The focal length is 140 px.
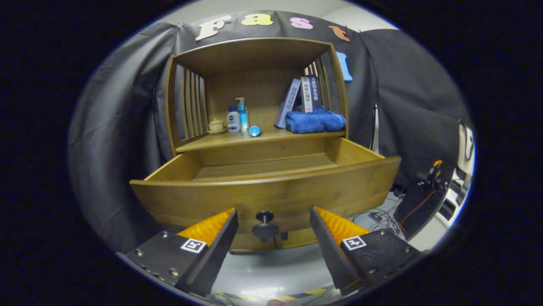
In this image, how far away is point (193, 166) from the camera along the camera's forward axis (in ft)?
1.367

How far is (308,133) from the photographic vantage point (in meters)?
0.383

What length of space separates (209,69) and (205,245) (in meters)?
0.718

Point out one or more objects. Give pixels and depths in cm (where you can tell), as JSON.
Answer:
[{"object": "small lidded cup", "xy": [216, 125], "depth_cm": 56.8}, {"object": "taller blue pump bottle", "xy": [242, 112], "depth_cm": 59.3}, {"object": "dark stand", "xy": [430, 174]}]

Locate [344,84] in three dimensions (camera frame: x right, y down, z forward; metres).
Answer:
(0.218, -0.267, 0.336)

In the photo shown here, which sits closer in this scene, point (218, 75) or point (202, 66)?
point (202, 66)

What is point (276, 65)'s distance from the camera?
537 mm

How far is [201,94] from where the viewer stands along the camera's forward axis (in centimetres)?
55.9

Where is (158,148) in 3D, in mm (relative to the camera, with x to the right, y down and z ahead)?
(-661, -63, 584)

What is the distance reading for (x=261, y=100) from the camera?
2.130 feet

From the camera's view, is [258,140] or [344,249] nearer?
[344,249]

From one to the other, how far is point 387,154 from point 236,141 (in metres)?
1.179

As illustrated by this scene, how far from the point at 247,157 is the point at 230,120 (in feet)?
0.759

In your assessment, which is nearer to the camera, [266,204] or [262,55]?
[266,204]

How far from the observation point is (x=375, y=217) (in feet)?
2.204

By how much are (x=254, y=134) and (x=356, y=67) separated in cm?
100.4

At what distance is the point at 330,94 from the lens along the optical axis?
0.433 metres

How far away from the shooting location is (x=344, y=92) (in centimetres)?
34.6
